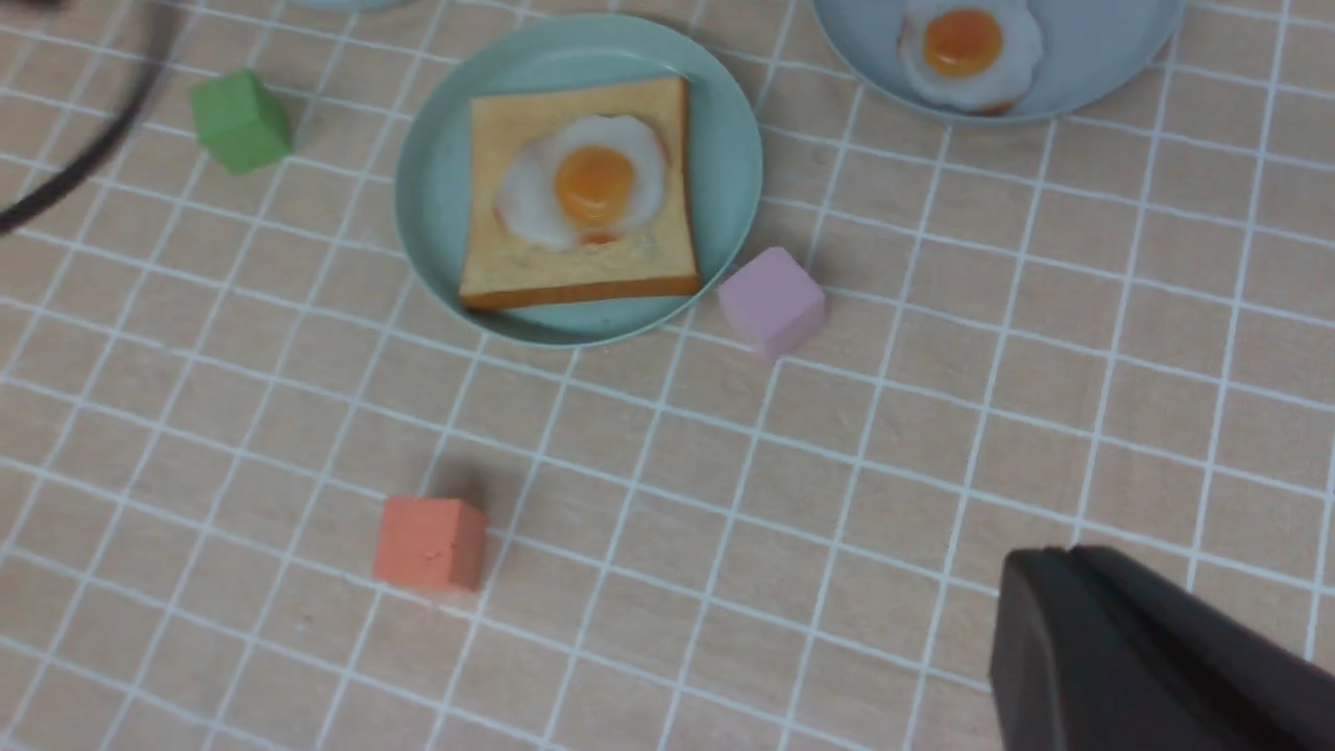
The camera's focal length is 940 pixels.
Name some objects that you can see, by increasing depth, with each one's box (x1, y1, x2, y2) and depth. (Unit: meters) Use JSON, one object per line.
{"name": "orange cube", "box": [373, 498, 487, 591], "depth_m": 0.405}
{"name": "purple cube", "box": [719, 246, 825, 361], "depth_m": 0.420}
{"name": "bread slice", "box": [460, 76, 701, 310], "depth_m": 0.456}
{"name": "fried egg", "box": [494, 116, 668, 250], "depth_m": 0.458}
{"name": "fried egg", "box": [898, 0, 1044, 114], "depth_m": 0.471}
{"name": "green cube", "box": [190, 69, 292, 174], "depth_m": 0.485}
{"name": "light green plate", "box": [394, 15, 762, 347], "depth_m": 0.491}

